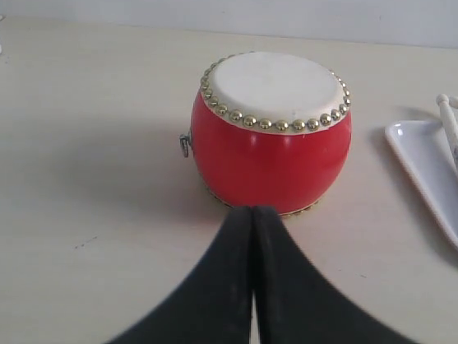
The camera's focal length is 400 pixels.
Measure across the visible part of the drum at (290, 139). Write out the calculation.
Real size ≈ 13.1 cm
Edge pixels: (193, 107), (346, 158)
Size in the image = √((346 - 193)² + (158 - 107)²) = 161 px
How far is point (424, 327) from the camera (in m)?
0.28
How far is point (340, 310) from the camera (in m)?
0.07
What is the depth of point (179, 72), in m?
0.55
